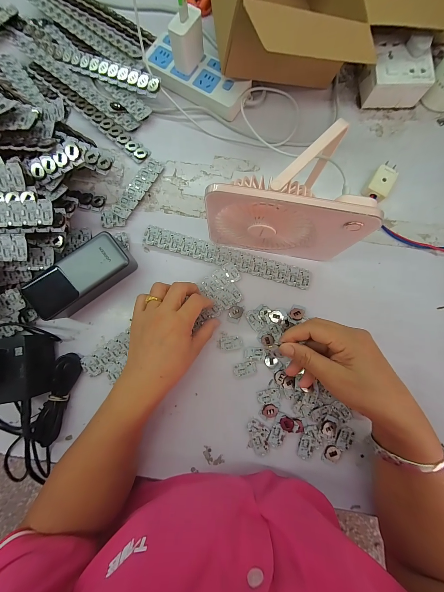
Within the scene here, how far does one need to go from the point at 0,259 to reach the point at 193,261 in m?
0.235

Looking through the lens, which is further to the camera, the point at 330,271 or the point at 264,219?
the point at 330,271

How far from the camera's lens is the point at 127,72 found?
353 mm

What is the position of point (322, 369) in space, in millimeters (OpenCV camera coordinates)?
(103, 75, 232)

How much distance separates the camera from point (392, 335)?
13.21 inches

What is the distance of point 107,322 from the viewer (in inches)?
12.99

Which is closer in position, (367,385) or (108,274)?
(367,385)

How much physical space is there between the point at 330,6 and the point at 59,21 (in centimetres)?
43.9

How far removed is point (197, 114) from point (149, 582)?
53.3 cm

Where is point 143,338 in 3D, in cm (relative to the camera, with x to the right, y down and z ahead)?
(-8.8, 4.7, 25.3)

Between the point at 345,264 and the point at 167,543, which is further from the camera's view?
the point at 345,264

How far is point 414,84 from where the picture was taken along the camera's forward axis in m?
0.341

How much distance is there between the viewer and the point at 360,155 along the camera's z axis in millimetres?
367

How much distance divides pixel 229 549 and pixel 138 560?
2.63 inches

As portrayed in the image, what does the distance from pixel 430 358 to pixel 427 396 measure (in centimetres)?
5.3

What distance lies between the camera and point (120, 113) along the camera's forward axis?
1.191ft

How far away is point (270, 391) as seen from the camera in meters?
0.311

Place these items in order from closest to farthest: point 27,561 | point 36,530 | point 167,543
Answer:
point 167,543
point 27,561
point 36,530

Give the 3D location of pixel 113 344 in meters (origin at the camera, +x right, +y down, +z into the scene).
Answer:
(-0.151, 0.067, 0.316)

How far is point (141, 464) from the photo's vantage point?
11.74 inches

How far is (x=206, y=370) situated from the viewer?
321 mm

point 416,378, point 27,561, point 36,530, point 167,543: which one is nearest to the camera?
point 167,543

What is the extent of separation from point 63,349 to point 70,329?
2.9 cm
